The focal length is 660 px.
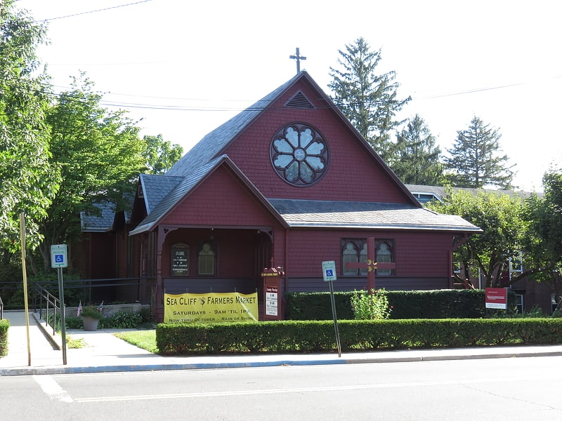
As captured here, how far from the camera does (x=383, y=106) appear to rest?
61.8 meters

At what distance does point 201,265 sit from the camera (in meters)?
25.7

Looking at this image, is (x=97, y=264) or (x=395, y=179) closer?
(x=395, y=179)

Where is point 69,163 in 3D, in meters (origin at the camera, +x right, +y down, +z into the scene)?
(-9.38, -2.11, 29.27)

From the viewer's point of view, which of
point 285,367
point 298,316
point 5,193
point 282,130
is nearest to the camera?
point 285,367

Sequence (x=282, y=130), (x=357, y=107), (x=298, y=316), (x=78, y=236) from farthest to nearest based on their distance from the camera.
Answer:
(x=357, y=107), (x=78, y=236), (x=282, y=130), (x=298, y=316)

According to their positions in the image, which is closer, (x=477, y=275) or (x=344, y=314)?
(x=344, y=314)

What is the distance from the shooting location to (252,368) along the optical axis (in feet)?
45.5

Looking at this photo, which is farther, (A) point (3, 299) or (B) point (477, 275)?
(B) point (477, 275)

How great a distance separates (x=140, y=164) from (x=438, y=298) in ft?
53.6

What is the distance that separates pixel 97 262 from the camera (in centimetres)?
3441

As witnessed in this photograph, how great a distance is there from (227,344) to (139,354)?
2081 mm

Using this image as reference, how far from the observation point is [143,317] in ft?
76.4

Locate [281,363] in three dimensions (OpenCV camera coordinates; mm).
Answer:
(8, 3360, 14477)

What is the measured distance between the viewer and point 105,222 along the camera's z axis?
110 feet

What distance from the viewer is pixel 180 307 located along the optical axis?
17.1 metres

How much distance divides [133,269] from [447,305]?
13.9m

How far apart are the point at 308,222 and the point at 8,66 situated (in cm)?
1142

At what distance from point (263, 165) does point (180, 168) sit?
823 cm

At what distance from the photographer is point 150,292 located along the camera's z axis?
80.0 feet

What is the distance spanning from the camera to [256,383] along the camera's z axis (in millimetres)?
11188

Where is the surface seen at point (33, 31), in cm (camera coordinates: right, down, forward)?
(-860, -621, 2288)

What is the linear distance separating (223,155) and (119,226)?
11.2m
